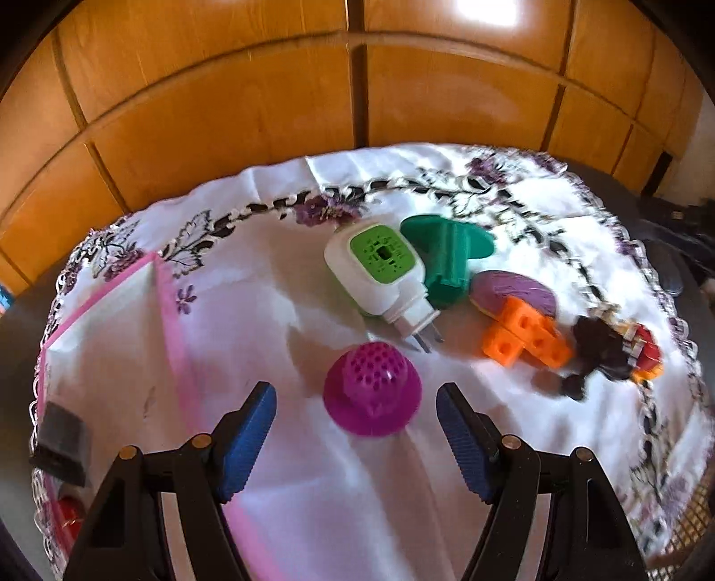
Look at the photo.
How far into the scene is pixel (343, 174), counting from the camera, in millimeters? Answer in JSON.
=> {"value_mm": 275}
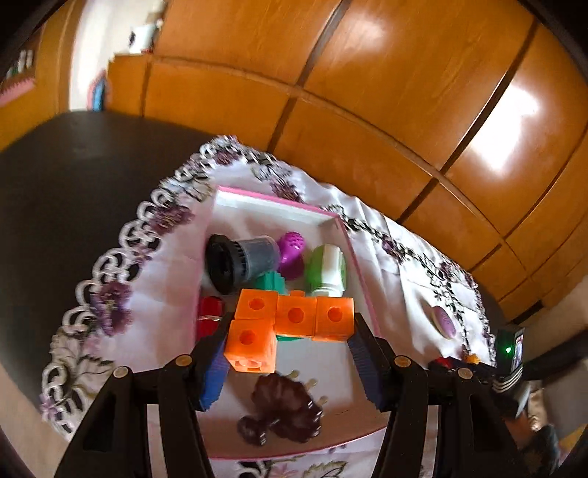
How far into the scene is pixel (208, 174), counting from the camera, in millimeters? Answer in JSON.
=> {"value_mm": 335}
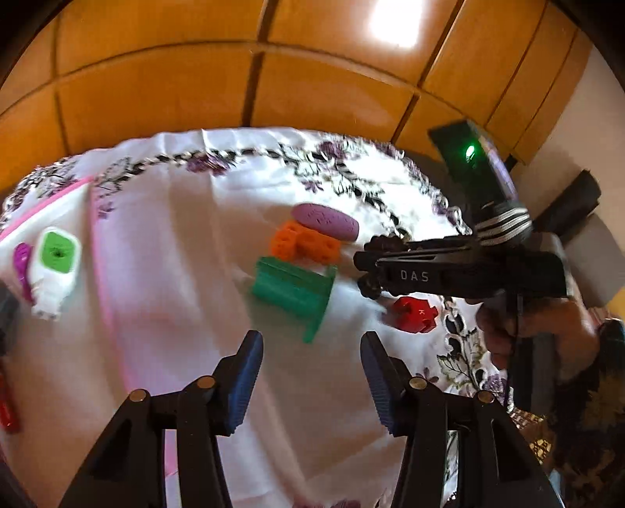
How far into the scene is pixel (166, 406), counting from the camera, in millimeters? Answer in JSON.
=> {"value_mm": 63}
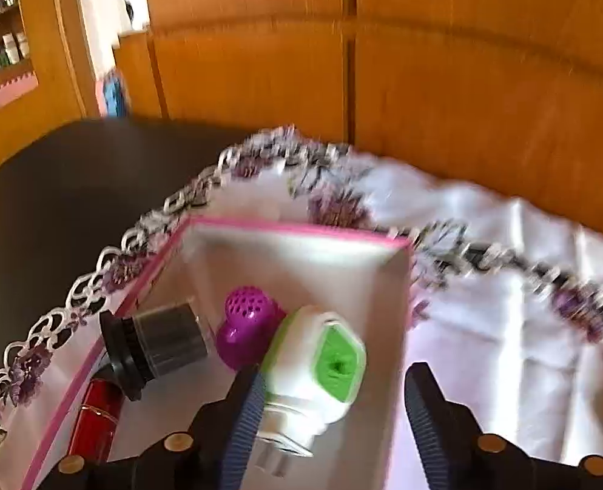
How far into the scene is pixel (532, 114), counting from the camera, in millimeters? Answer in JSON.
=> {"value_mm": 325}
